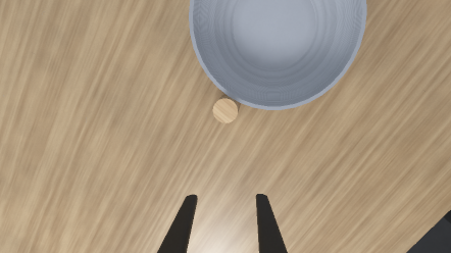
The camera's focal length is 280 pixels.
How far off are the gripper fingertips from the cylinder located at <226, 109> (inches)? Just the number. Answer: 4.1
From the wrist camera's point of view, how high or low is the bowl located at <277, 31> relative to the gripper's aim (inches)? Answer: up by 2.4
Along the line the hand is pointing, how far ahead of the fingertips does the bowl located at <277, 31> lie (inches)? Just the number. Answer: 5.8
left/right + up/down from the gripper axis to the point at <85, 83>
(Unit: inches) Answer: left by 5.6, then up by 0.6
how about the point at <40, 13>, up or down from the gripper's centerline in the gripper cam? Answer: up
